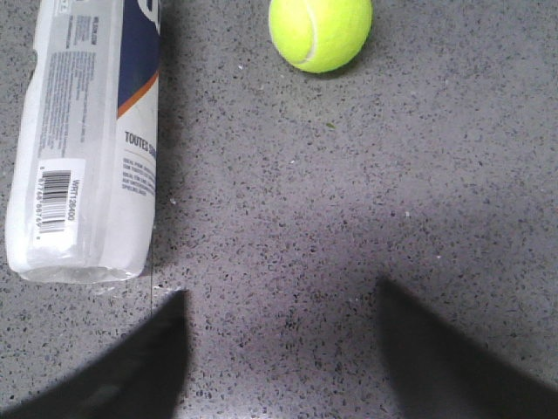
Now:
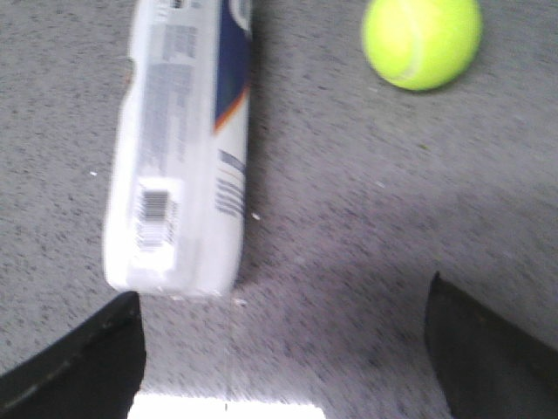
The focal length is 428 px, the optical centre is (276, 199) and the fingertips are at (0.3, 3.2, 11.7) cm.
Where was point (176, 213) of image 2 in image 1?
[77, 191]
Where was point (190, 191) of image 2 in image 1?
[93, 170]
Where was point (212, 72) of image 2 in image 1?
[115, 58]
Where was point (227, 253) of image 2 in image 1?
[137, 230]
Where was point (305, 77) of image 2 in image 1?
[219, 67]
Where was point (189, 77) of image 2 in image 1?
[91, 63]
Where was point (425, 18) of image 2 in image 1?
[317, 3]
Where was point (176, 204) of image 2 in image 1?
[78, 183]
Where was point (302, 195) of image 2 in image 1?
[218, 177]
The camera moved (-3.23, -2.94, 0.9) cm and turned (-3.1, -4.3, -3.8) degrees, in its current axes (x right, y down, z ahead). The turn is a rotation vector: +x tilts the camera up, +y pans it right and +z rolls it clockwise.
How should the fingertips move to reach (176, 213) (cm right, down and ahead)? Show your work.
In image 1: (77, 191)
Lens distortion: small
Without the rotation = (77, 191) rotated by (3.1, 4.3, 3.8) degrees = (116, 157)
Shift in x = 116 - 176 = -60 px
Pixels from centre = 116 - 276 = -160 px
Depth = (focal length × move right - pixels from centre × move ahead) / shift = (428 × (-3.23) - (-160) × 0.9) / (-60) = (-1382.44 - (-144)) / (-60) = -1238.44 / (-60) = 20.6 cm
Right of the camera = (x - centre x) × depth / focal length = (176 - 276) × 20.6 / 428 = -4.8 cm
Down from the camera = (y - centre y) × depth / focal length = (213 - 199) × 20.6 / 428 = 0.7 cm
Offset = (right, down, depth) - fingertips = (-4.8, 0.7, 20.6) - (0.3, 3.2, 11.7) = (-5.1, -2.5, 8.9) cm
Between the fingers? no
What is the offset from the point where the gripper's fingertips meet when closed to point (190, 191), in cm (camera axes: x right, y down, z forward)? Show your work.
In image 1: (93, 170)
Lens distortion: small
Without the rotation = (93, 170) rotated by (3.1, 4.3, 3.8) degrees = (132, 137)
Shift in x = 132 - 190 = -58 px
Pixels from centre = 132 - 276 = -144 px
Depth = (focal length × move right - pixels from centre × move ahead) / shift = (428 × (-3.23) - (-144) × 0.9) / (-58) = (-1382.44 - (-129.6)) / (-58) = -1252.84 / (-58) = 21.6 cm
Right of the camera = (x - centre x) × depth / focal length = (190 - 276) × 21.6 / 428 = -4.3 cm
Down from the camera = (y - centre y) × depth / focal length = (191 - 199) × 21.6 / 428 = -0.4 cm
Offset = (right, down, depth) - fingertips = (-4.3, -0.4, 21.6) - (0.3, 3.2, 11.7) = (-4.6, -3.6, 9.9) cm
Between the fingers? no
